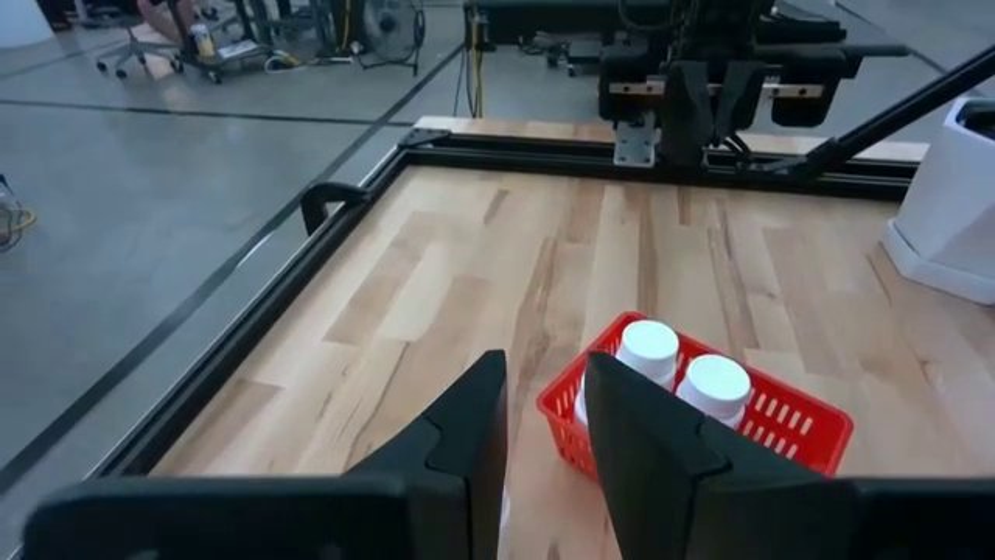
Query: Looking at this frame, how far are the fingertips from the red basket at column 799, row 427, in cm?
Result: 27.1 centimetres.
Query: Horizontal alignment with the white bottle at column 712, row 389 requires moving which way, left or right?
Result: Right.
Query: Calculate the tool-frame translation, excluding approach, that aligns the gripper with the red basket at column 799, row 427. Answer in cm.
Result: Right by 17.2 centimetres / down by 13.1 centimetres.
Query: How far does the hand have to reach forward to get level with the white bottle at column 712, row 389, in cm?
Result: 15.5 centimetres.
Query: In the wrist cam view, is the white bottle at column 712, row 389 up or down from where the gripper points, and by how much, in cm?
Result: Down by 10.0 centimetres.
